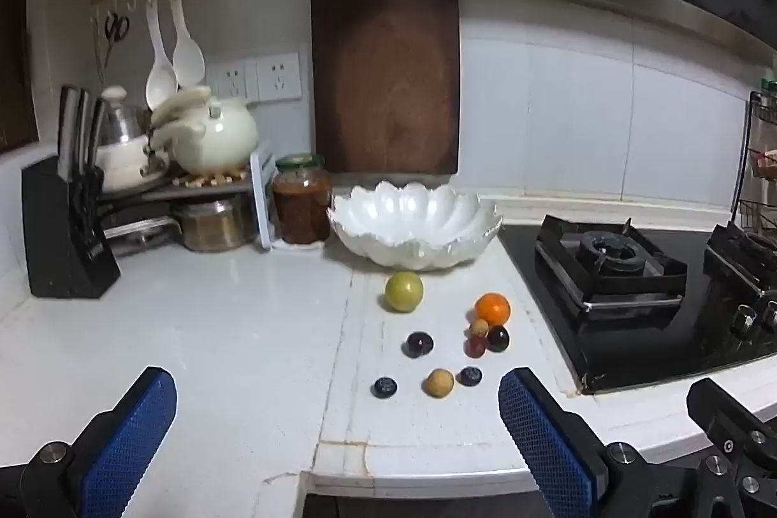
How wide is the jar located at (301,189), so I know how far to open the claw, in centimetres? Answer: Approx. 9.6 cm
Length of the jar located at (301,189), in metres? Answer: Approx. 0.152 m
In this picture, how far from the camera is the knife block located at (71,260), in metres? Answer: Approx. 0.509 m
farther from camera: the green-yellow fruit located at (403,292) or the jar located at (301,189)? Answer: The jar
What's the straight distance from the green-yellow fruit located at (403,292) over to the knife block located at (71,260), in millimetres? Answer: Approx. 497 mm
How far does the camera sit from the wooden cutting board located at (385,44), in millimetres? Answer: Approx. 620 mm
